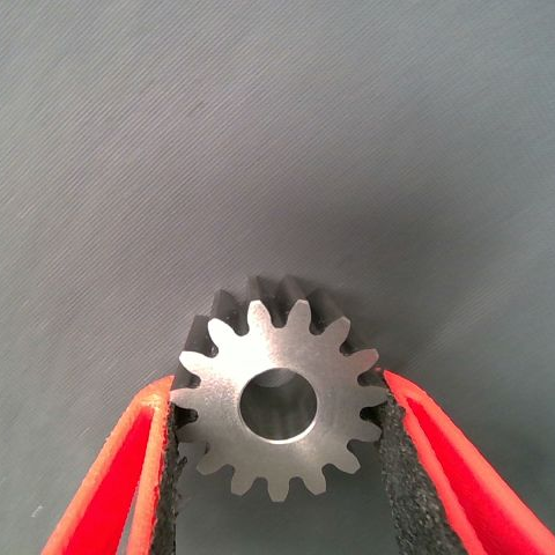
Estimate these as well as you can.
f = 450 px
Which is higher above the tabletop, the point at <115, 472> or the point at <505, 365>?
The point at <115, 472> is higher.

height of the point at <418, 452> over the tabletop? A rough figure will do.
It's 38mm up.

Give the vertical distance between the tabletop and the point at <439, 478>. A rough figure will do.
It's 43mm up.

